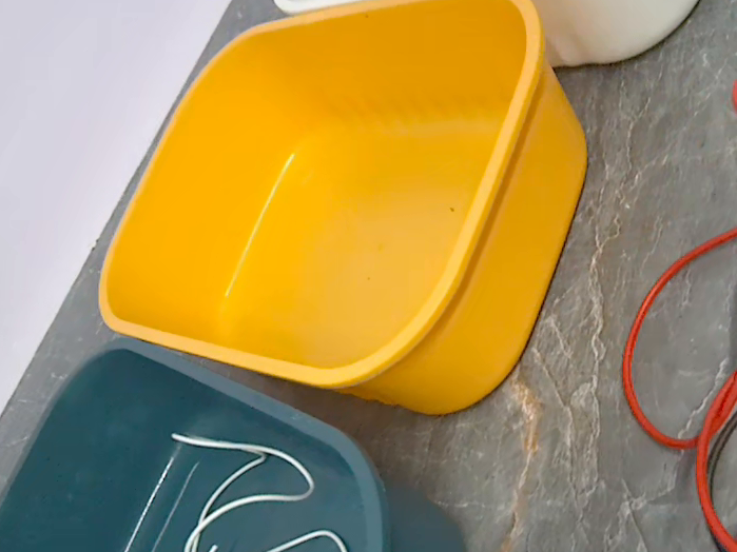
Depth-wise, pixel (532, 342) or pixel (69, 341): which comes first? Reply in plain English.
That would be pixel (532, 342).

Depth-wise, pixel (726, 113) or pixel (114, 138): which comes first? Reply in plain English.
That would be pixel (726, 113).

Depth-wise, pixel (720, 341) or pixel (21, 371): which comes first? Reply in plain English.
That would be pixel (720, 341).

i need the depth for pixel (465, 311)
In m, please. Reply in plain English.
Its depth is about 0.251 metres.

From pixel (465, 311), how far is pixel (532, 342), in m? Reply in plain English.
Around 0.050 metres.

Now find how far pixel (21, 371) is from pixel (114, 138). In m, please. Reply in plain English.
Around 0.183 metres.

